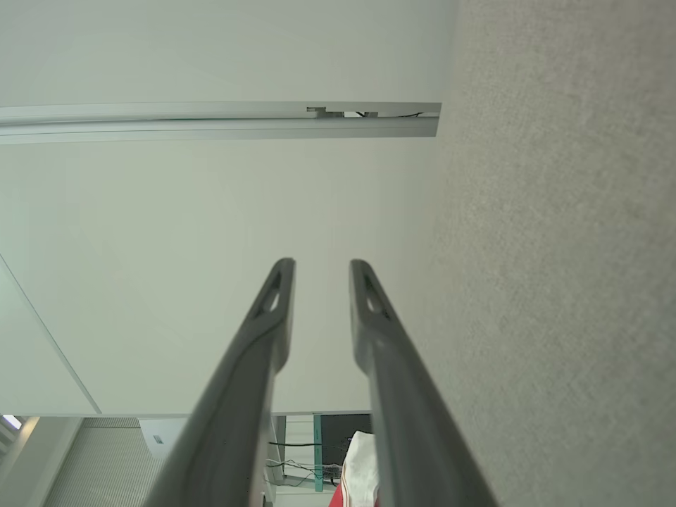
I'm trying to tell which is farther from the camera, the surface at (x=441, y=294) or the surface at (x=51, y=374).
The surface at (x=51, y=374)

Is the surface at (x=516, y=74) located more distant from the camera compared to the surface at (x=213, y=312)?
Nope

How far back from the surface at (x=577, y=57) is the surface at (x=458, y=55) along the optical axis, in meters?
0.141 meters

